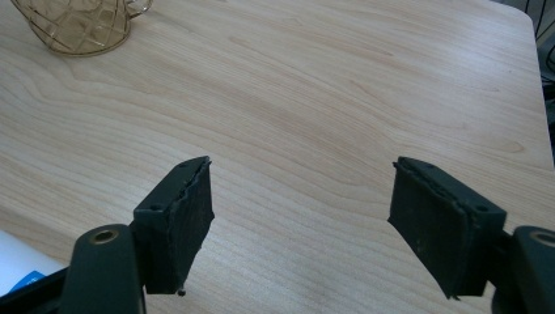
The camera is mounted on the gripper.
| more remote of point [326, 224] and point [295, 45] | Point [295, 45] |
| deeper object, point [138, 225] vs point [241, 173] | Point [241, 173] |
| depth reading for point [248, 73] | 233 mm |
